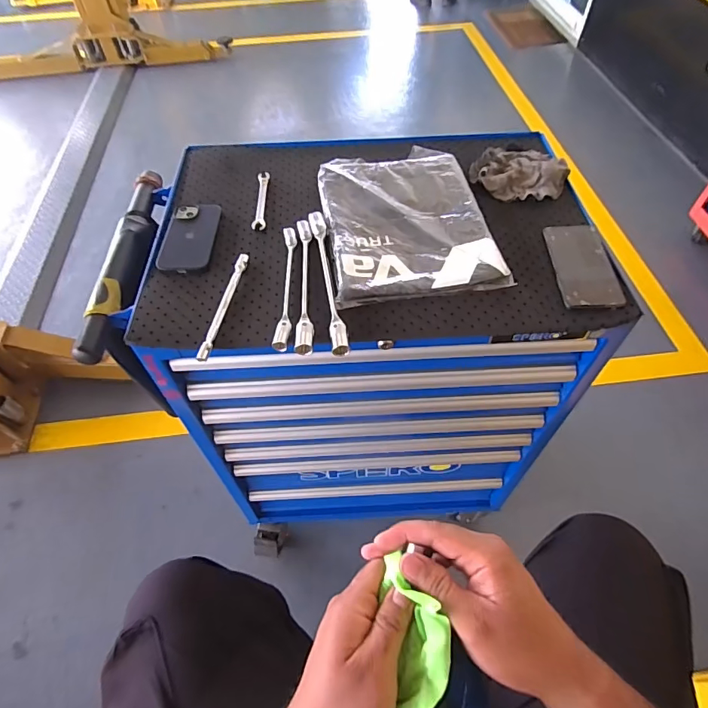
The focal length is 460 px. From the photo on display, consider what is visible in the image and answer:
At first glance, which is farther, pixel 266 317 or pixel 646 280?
pixel 646 280

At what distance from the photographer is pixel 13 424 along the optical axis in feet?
5.005

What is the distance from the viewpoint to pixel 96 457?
153.5cm

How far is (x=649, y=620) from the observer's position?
49.7 cm

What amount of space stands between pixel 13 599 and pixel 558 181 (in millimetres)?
1738

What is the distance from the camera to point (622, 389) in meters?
1.748

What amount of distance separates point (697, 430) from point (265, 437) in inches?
59.95

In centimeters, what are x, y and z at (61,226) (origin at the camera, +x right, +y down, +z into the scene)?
(-142.9, -62.3, 223.7)

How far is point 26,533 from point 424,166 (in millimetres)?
1573

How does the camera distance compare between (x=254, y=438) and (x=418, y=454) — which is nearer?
(x=254, y=438)

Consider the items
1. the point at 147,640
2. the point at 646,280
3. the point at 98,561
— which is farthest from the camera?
the point at 646,280

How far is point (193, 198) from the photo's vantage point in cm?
76.8

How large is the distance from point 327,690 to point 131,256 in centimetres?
69.4

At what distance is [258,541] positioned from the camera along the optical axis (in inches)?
49.02

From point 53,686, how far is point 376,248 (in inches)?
54.13

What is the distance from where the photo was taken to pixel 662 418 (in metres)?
1.663

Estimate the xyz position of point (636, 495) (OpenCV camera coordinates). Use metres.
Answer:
(1.019, 0.513, 1.655)

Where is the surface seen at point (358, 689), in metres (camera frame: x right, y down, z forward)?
(0.003, 0.207, 0.283)

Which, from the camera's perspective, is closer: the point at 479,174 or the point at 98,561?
the point at 479,174

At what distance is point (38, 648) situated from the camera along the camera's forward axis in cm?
122.9

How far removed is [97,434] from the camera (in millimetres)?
1564

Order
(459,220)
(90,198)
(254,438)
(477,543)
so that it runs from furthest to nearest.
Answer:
(90,198)
(254,438)
(459,220)
(477,543)

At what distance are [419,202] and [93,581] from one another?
1381 mm
